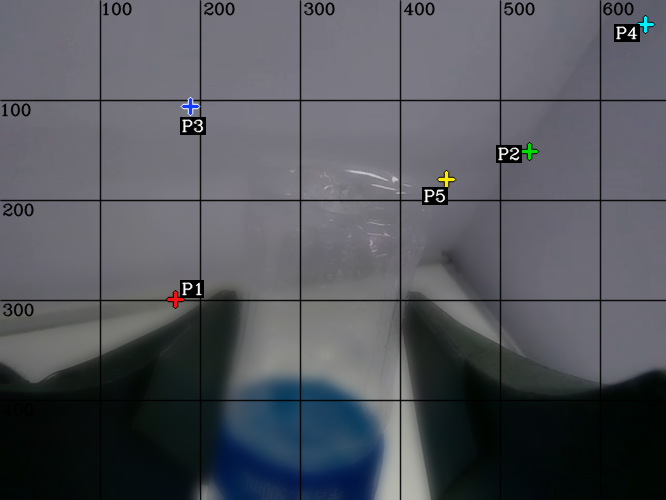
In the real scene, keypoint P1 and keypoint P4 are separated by 85 cm, point to point.
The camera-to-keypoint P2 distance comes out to 79 cm.
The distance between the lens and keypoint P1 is 67 cm.
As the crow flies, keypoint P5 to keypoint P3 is 50 cm.
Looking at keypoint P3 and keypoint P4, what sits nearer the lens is keypoint P3.
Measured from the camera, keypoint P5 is 79 cm away.
